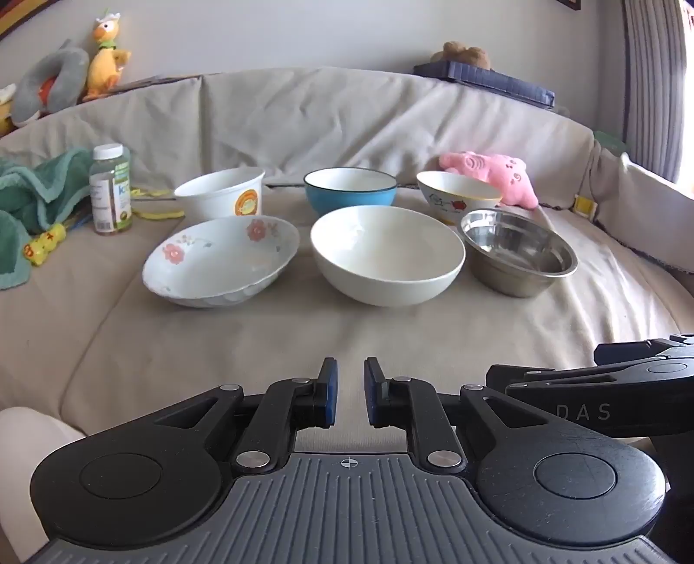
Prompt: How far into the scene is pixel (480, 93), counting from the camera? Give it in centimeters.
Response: 64.9 cm.

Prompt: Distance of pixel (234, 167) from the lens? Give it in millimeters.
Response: 675 mm.

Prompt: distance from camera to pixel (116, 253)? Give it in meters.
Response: 0.420 m.

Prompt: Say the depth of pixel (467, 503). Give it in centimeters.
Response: 4.7 cm.

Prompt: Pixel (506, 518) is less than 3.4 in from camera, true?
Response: Yes.

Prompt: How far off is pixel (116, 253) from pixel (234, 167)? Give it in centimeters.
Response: 35.4 cm.

